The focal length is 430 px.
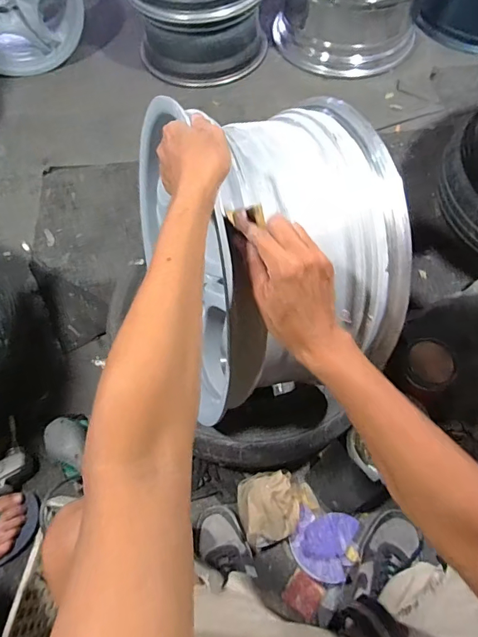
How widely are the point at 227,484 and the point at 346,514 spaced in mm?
225

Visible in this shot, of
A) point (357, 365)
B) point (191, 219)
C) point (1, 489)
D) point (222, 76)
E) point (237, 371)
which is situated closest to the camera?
point (191, 219)

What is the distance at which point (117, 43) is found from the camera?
1.510 m

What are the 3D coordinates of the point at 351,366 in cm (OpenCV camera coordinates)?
(10.5, 4.5, 39.9)

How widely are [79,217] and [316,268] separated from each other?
0.897 metres

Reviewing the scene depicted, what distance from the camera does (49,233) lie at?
1.100 m

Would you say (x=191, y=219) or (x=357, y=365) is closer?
(x=191, y=219)

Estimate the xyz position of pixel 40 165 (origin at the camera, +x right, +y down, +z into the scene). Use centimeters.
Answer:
(-55.2, -42.5, 118.7)

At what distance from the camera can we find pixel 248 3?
4.108ft

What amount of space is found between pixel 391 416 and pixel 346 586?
1.742 feet

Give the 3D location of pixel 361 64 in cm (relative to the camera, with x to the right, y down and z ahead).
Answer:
(40.6, -83.9, 141.4)

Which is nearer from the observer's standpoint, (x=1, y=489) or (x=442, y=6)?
(x=1, y=489)

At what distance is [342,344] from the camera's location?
0.411 metres

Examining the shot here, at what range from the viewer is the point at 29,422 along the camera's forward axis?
90.0 centimetres

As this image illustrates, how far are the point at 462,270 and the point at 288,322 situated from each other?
77.9 centimetres

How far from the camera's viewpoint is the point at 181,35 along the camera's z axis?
1.278m

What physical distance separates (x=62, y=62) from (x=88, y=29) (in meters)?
0.138

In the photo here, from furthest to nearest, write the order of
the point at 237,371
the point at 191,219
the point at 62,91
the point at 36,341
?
the point at 62,91
the point at 36,341
the point at 237,371
the point at 191,219

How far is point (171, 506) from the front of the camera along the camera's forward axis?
26.6 cm

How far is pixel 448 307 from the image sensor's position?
2.882ft

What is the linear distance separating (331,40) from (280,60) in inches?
6.83

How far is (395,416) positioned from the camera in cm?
38.2

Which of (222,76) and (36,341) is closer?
(36,341)
